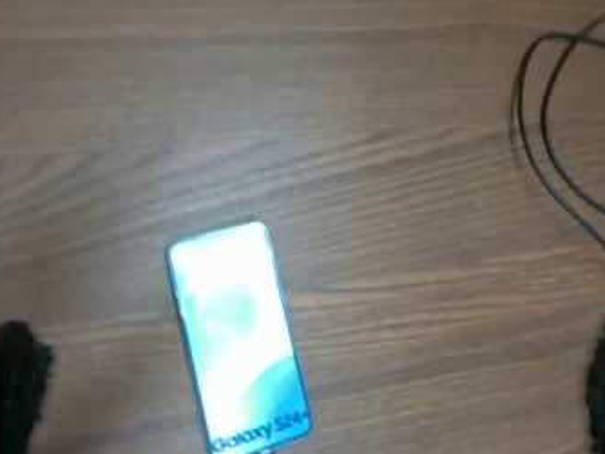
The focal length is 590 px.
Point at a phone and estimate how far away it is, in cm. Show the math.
Location: (223, 270)
Opposite edges: (188, 354), (291, 331)
Size in pixels = sqrt((291 - 188)**2 + (354 - 331)**2) = 106 px
Real size ~ 7.5 cm
Distance = focal length * real size / size in pixels = 590 * 7.5 / 106 = 41.7 cm
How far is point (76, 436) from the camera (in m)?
0.390
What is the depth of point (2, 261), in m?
0.400
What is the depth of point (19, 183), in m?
0.413
